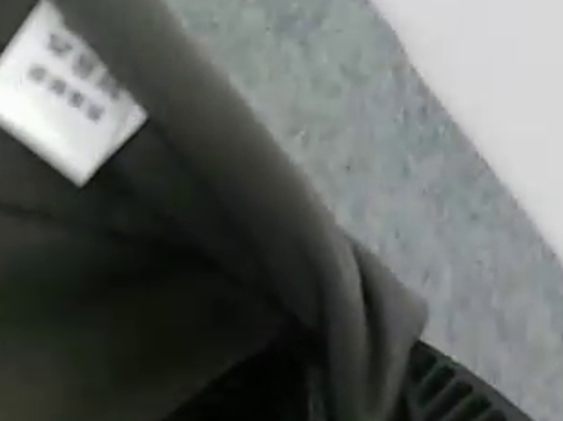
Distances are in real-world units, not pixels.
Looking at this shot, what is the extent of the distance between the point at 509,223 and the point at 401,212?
0.08m

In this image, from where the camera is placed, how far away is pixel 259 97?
0.32 metres

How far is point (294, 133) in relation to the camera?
33.1 centimetres

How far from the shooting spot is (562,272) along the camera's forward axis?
439 millimetres

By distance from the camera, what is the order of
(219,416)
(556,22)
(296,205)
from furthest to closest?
1. (556,22)
2. (296,205)
3. (219,416)

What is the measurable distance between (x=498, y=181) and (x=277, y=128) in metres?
0.15

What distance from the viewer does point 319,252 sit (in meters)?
0.13

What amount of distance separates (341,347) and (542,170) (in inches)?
12.15

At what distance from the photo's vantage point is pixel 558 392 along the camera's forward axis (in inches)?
16.22

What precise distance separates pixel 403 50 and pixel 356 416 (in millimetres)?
293

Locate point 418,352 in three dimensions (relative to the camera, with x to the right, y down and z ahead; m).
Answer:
(0.021, 0.022, 0.126)

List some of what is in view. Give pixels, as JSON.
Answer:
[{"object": "small white label", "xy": [61, 115]}]

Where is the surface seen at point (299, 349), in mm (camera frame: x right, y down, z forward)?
(3, 22, 130)

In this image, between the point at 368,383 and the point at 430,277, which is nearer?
the point at 368,383

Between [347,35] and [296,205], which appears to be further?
[347,35]

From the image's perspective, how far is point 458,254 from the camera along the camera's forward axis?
0.38 m

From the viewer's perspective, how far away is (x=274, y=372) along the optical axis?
12.3 centimetres

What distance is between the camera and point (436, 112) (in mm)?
395
